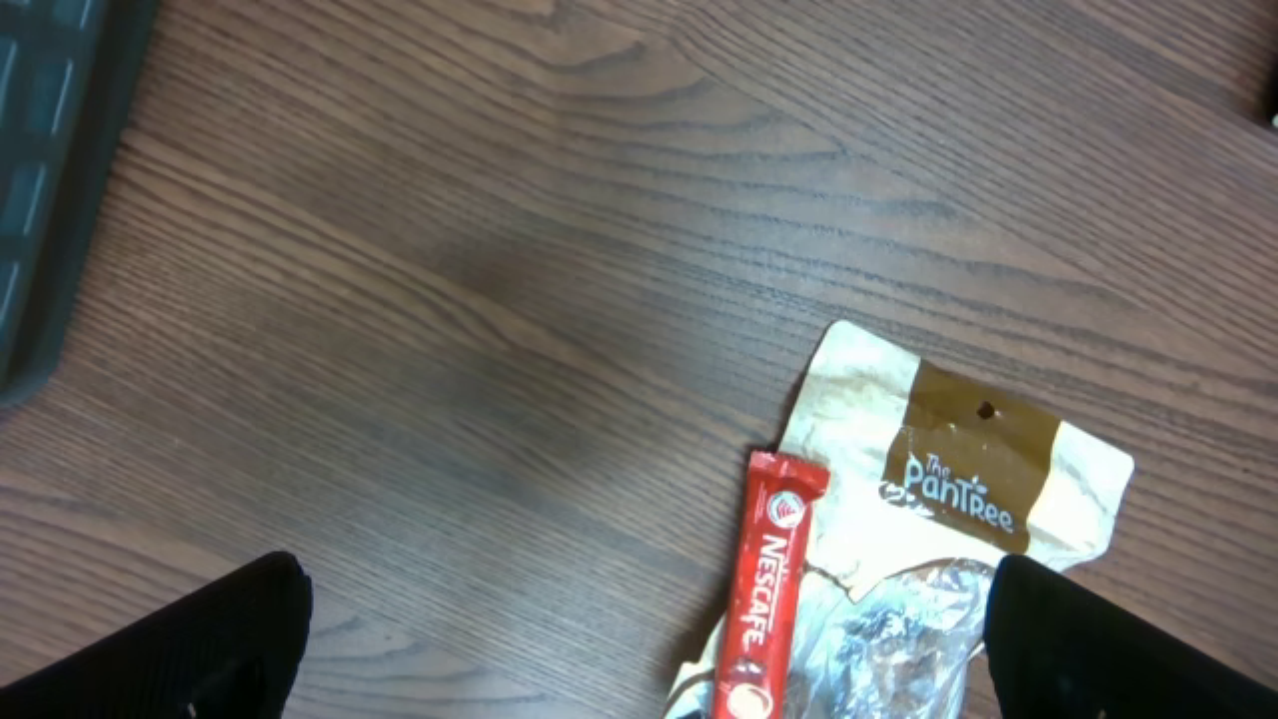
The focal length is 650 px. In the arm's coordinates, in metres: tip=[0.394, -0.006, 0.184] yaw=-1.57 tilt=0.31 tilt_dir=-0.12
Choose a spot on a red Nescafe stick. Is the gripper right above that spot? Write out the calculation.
Red Nescafe stick: at (787, 482)
Where the gripper would land: (623, 374)
Error right in the picture ≈ 0.070 m
Error up in the picture ≈ -0.043 m
Picture right, in the arm's axes = (cos(yaw), sin(yaw)) = (cos(-1.57), sin(-1.57)) = (0.001, -1.000)
Picture up, in the arm's axes = (-sin(yaw), cos(yaw)) = (1.000, 0.001)
Move = error right × picture right + error up × picture up = 0.070 × (0.001, -1.000) + (-0.043) × (1.000, 0.001) = (-0.043, -0.070) m
New position = tip + move = (0.394, -0.006) + (-0.043, -0.070) = (0.351, -0.076) m
Distance to move = √((-0.043)² + (-0.070)²) = 0.082 m
Lined up (within 0.02 m)? 0.082 ≥ 0.02, so no
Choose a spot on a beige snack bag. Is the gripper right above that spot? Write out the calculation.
Beige snack bag: at (973, 480)
Where the gripper would land: (623, 374)
Error right in the picture ≈ 0.152 m
Error up in the picture ≈ -0.043 m
Picture right, in the arm's axes = (cos(yaw), sin(yaw)) = (cos(-1.57), sin(-1.57)) = (0.001, -1.000)
Picture up, in the arm's axes = (-sin(yaw), cos(yaw)) = (1.000, 0.001)
Move = error right × picture right + error up × picture up = 0.152 × (0.001, -1.000) + (-0.043) × (1.000, 0.001) = (-0.043, -0.152) m
New position = tip + move = (0.394, -0.006) + (-0.043, -0.152) = (0.351, -0.158) m
Distance to move = √((-0.043)² + (-0.152)²) = 0.158 m
Lined up (within 0.02 m)? 0.158 ≥ 0.02, so no
